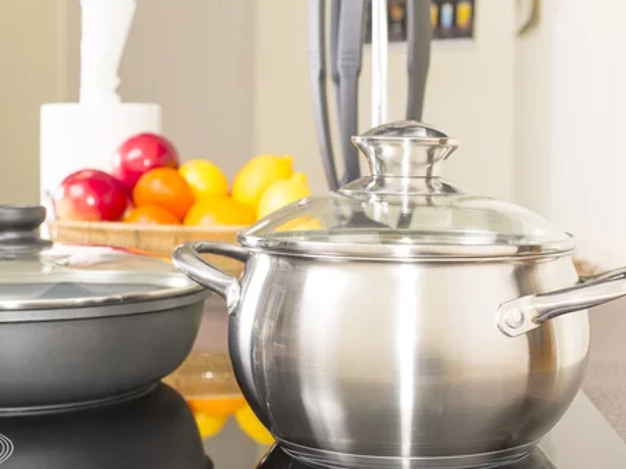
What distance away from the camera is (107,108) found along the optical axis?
1.54 metres

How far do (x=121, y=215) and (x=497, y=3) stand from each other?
3.44 metres

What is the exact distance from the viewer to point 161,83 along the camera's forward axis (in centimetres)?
473

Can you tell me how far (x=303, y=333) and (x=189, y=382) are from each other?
31 centimetres

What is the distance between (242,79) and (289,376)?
4228 millimetres

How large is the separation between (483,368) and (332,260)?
9 cm

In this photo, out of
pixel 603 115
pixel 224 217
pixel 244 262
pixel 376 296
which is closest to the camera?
pixel 376 296

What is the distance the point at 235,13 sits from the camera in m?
4.56

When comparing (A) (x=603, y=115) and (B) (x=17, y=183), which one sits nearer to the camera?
(A) (x=603, y=115)

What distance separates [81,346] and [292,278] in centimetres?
17

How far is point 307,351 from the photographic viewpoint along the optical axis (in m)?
0.47

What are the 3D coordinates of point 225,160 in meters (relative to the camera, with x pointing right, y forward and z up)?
(-0.41, 4.75, 0.35)

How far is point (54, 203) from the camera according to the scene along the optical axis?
1266 millimetres

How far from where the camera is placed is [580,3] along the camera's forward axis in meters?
3.15

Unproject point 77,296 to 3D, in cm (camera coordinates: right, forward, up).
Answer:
(-14, 59, -4)

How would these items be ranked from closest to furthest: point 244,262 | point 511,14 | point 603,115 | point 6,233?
point 244,262
point 6,233
point 603,115
point 511,14

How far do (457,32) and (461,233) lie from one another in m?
4.06

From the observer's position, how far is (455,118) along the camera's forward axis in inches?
173

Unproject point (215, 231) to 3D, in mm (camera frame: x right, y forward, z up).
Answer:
(-104, 1073, 4)

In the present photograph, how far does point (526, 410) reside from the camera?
480 mm

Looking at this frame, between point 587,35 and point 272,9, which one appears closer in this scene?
point 587,35

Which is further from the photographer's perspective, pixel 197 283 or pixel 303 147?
pixel 303 147

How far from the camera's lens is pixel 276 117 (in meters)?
4.57
